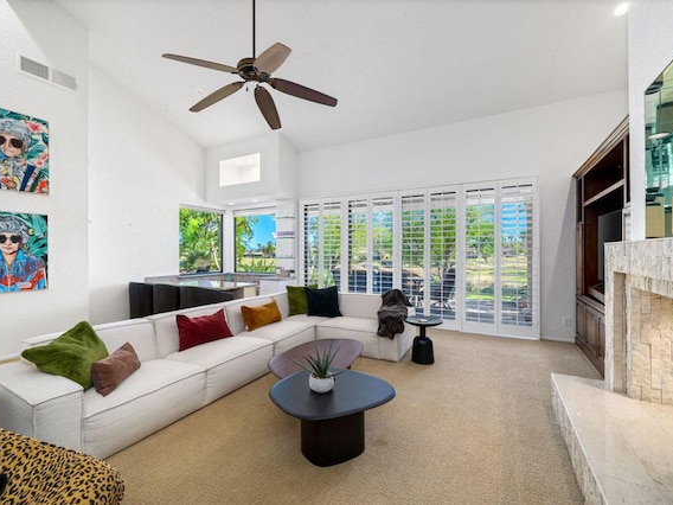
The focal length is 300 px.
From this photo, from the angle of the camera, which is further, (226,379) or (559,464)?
(226,379)

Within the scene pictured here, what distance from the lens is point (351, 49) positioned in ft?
12.4

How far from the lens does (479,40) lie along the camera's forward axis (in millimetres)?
3471

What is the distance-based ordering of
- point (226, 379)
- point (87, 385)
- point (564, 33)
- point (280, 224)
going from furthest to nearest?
point (280, 224), point (564, 33), point (226, 379), point (87, 385)

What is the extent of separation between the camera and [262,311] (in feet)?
12.0

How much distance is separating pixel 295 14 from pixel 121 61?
9.99 feet

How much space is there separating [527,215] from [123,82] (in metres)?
6.75

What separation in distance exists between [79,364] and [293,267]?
443 cm

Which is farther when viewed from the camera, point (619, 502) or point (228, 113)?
point (228, 113)

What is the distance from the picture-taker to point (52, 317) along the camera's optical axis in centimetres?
389

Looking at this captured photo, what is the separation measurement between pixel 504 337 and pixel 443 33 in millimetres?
4063

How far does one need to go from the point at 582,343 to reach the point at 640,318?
2.16 meters

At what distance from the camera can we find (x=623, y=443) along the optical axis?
5.48 ft

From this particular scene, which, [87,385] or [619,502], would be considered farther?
[87,385]

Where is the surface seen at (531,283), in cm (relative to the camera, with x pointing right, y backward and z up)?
(276, -439, -45)

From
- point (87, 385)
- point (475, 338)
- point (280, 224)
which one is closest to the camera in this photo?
point (87, 385)

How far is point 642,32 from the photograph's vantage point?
2227mm

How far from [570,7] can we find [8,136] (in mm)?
6256

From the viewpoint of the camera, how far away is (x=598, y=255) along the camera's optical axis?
386 cm

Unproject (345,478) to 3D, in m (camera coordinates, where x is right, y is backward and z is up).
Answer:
(0.05, -1.73, -1.29)

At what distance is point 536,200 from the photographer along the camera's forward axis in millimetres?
4401

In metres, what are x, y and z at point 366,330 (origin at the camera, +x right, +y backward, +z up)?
(0.35, -3.63, -0.92)

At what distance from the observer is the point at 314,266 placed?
6.11 m
